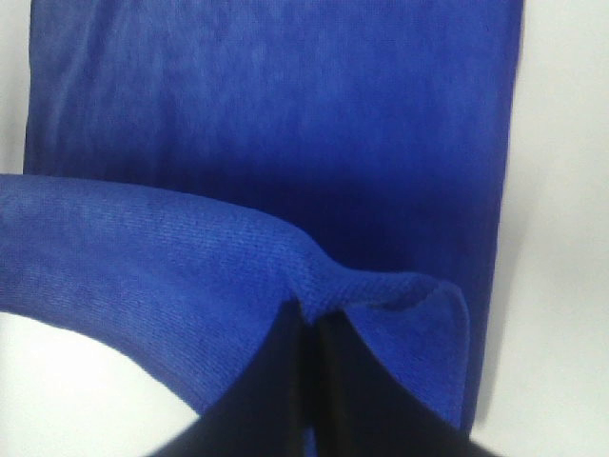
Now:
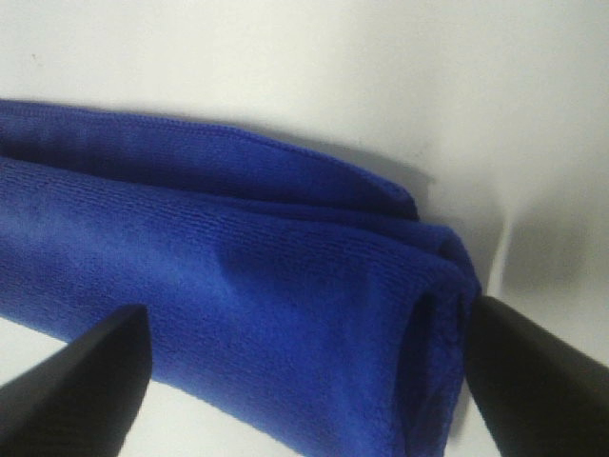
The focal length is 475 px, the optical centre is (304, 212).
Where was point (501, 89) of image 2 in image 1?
out of view
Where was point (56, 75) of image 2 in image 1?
out of view
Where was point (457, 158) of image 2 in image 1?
out of view
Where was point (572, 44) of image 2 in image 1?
out of view
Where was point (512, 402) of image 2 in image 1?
on the gripper
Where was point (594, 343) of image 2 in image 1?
out of view
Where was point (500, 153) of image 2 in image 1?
out of view
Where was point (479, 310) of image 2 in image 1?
on the gripper
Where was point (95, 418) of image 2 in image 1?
on the gripper
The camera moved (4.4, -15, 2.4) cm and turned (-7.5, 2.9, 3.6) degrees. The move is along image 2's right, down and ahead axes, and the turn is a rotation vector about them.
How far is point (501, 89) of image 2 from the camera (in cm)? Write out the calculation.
Same point in image 1: out of view, so can't triangulate
Depth by eye: about 13.6 cm
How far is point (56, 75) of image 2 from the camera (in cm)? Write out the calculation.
Same point in image 1: out of view, so can't triangulate
Depth by eye: about 19.6 cm
